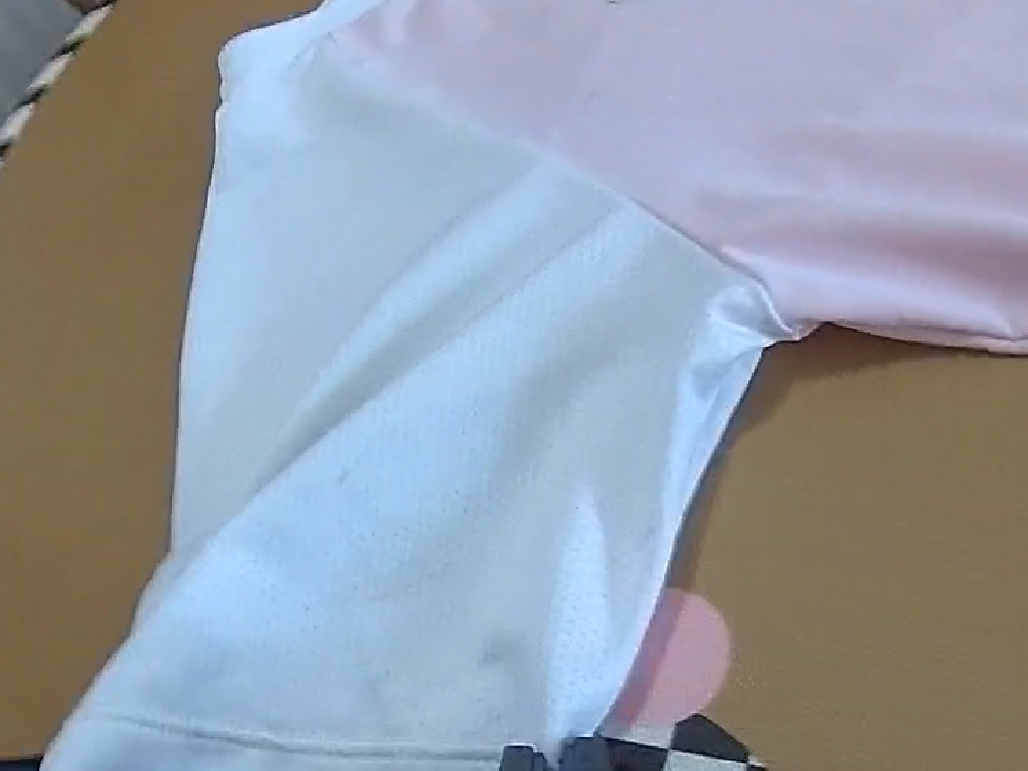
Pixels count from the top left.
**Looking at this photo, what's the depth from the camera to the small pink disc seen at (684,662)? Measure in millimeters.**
Estimated at 191 millimeters.

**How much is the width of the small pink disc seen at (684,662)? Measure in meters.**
Approximately 0.017 meters.

